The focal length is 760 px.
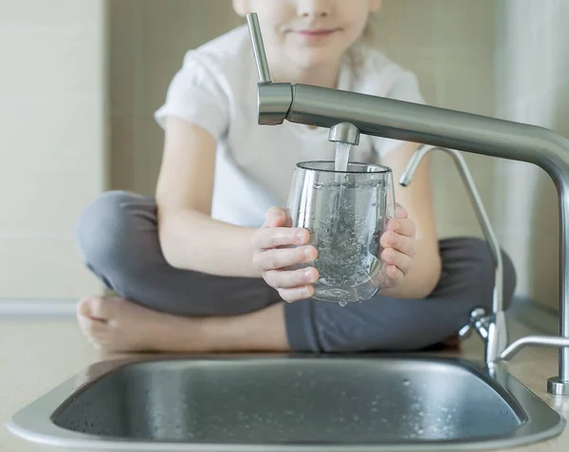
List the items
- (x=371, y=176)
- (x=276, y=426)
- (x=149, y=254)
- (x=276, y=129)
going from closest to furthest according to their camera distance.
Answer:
1. (x=371, y=176)
2. (x=276, y=426)
3. (x=149, y=254)
4. (x=276, y=129)

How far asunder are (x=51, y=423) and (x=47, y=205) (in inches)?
38.4

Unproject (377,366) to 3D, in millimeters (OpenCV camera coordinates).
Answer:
(122, 182, 983)

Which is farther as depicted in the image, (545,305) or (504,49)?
(504,49)

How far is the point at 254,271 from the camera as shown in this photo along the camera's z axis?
1015mm

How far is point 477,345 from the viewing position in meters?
1.20

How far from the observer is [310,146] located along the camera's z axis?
1312 millimetres

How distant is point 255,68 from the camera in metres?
1.33

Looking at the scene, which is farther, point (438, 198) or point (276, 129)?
point (438, 198)

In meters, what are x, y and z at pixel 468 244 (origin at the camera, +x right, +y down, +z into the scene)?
(0.29, 0.03, 1.21)

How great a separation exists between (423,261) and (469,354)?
5.9 inches

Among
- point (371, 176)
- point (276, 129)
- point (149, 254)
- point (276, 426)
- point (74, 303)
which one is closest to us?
point (371, 176)

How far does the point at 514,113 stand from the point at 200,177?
77cm

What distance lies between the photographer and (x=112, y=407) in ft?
2.90

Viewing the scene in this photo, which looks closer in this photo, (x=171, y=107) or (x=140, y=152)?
(x=171, y=107)

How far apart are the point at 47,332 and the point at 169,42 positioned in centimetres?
71

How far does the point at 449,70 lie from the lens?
1.71 m

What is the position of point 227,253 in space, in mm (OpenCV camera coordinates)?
(-79, 37, 1035)

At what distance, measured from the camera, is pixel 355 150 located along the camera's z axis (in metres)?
1.31

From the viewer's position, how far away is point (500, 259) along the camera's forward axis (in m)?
1.02

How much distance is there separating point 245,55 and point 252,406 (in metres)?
0.65

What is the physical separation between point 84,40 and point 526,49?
0.90 meters

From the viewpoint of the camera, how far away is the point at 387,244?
0.65 metres
